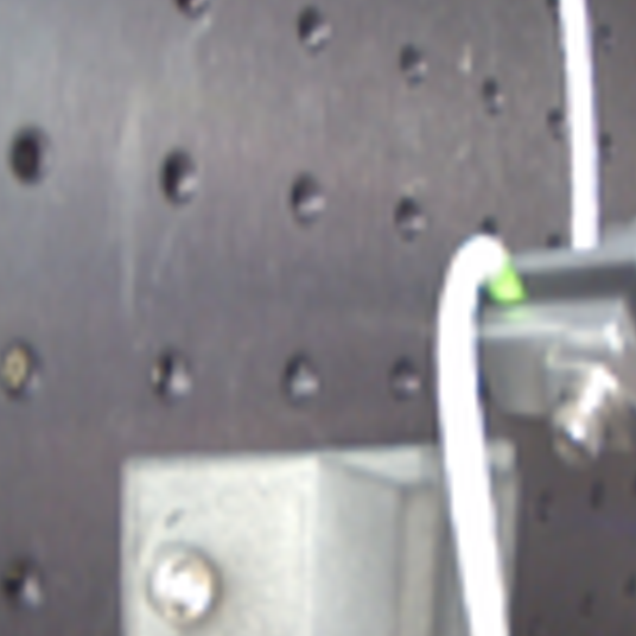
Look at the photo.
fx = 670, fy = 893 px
Estimate how far the point at (550, 505) lies from the point at (499, 505) in the physical scene.
A: 28 millimeters B: 13 millimeters C: 60 millimeters D: 6 millimeters
Answer: C
Measured from the camera, is the point at (550, 505) farther than the point at (499, 505)?
A: Yes B: No
Answer: A
What's the camera depth reading for the point at (416, 289)?
A: 134 millimeters B: 286 millimeters
Answer: A
For my depth test, please say which of the point at (378, 601) and the point at (403, 352) is the farther object.
A: the point at (378, 601) B: the point at (403, 352)
Answer: B
what depth is the point at (352, 28) at
A: 67 millimeters B: 125 millimeters
Answer: B
what depth is the point at (168, 473) at
A: 213 millimeters B: 440 millimeters C: 103 millimeters
Answer: C
